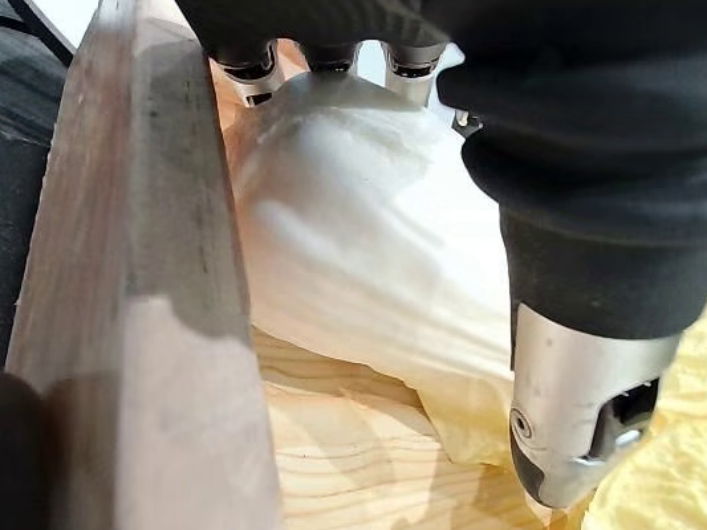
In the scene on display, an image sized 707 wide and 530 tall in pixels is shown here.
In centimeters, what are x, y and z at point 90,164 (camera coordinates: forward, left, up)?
(10.9, 6.7, 2.6)

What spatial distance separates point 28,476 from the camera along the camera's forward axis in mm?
59

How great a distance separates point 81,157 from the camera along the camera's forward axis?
0.385ft

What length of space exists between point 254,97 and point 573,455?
0.418ft

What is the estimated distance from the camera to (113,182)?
0.312ft

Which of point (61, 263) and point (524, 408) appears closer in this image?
point (524, 408)

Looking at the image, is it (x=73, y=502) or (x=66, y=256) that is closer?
(x=73, y=502)

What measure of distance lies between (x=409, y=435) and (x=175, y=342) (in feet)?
0.408

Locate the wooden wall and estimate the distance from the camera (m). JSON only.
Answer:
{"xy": [146, 265], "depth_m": 0.075}

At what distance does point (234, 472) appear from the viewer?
0.062 meters

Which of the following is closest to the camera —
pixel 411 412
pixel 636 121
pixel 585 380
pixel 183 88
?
pixel 636 121

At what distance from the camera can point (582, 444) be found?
0.239 ft

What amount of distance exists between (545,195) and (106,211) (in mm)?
90

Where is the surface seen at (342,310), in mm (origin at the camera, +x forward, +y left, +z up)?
(120, 3, -14)

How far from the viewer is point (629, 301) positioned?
0.058 meters

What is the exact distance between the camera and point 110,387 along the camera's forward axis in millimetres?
64

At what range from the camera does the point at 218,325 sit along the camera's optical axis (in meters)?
0.073
